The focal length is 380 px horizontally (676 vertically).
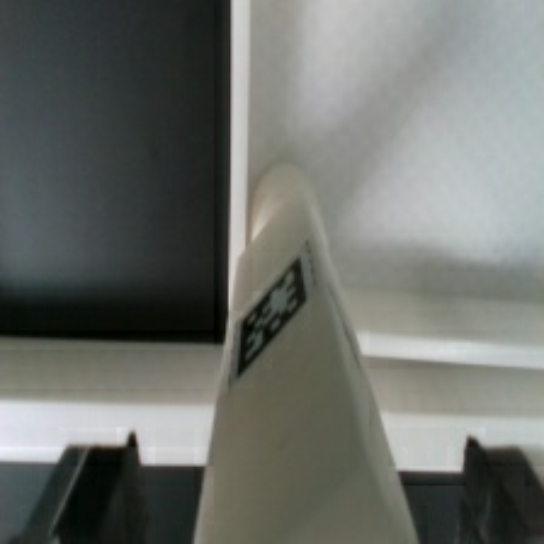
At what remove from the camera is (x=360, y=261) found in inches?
7.70

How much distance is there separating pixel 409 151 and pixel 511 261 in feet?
0.226

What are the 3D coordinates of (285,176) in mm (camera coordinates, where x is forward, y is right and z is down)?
(175, 4, -24)

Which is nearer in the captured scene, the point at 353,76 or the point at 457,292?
the point at 353,76

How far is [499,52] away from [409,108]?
0.042 m

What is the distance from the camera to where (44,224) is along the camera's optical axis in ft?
0.597

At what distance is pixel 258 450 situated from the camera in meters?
0.070

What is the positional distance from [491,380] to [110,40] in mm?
203

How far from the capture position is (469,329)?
0.194 meters

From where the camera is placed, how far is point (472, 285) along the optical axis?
203mm

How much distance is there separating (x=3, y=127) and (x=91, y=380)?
74 mm

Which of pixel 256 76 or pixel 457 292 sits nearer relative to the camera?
pixel 256 76

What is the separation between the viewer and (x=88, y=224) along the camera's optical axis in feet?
0.602

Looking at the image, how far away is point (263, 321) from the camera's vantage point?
94mm

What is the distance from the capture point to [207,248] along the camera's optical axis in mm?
190

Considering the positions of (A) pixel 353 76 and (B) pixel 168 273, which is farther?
(B) pixel 168 273

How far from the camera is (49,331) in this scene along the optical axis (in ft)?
0.645

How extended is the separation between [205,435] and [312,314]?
0.353ft

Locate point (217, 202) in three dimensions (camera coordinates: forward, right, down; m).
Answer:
(0.185, -0.028, -0.018)

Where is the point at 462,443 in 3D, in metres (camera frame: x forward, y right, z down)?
(0.194, 0.094, 0.050)

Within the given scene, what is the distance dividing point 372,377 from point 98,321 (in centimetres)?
14.0
